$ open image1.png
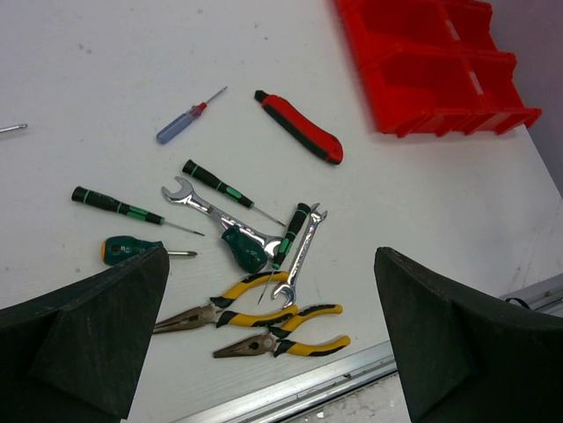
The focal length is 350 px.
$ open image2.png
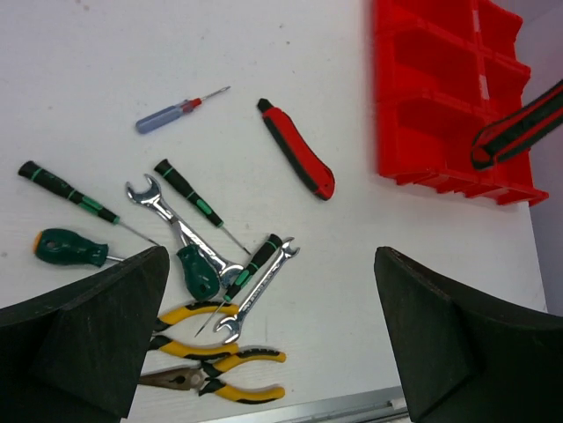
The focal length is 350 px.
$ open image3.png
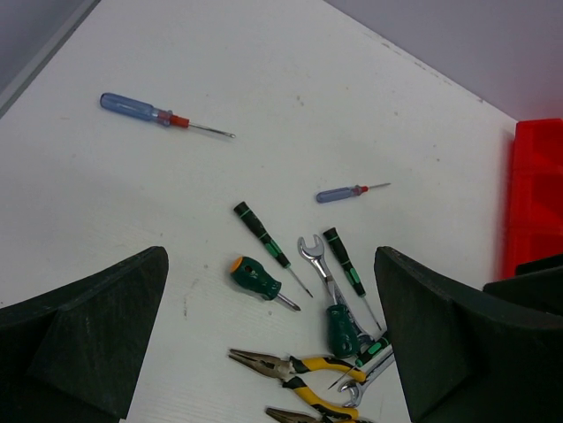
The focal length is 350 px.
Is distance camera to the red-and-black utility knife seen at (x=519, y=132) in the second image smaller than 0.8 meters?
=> Yes
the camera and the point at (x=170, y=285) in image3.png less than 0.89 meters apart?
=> Yes
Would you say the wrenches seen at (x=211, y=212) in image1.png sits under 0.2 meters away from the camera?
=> No
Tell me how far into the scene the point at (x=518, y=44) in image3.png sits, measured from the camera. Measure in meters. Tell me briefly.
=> It's 0.590 meters away.
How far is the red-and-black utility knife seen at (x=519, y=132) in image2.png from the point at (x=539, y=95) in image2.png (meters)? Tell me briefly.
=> Best guess: 0.535 meters.
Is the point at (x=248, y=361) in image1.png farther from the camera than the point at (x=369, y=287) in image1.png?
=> No
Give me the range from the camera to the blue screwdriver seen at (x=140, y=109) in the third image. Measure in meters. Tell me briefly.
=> Around 0.416 meters.
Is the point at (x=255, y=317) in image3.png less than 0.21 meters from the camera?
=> No
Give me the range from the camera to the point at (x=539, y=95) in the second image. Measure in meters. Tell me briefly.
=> Estimated at 0.723 meters.
